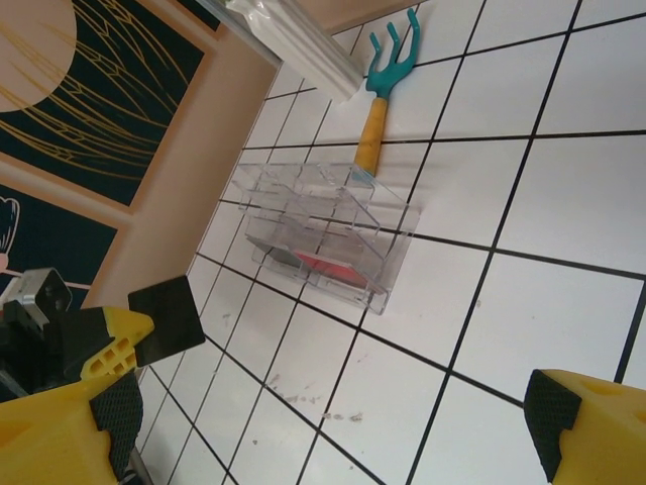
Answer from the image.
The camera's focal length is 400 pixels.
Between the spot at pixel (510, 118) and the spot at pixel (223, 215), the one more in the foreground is the spot at pixel (510, 118).
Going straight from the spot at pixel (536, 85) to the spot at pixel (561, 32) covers 51 millimetres.
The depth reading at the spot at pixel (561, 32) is 339 millimetres.
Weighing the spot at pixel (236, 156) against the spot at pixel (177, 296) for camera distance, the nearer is the spot at pixel (177, 296).
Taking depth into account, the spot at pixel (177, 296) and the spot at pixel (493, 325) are 257 millimetres apart.
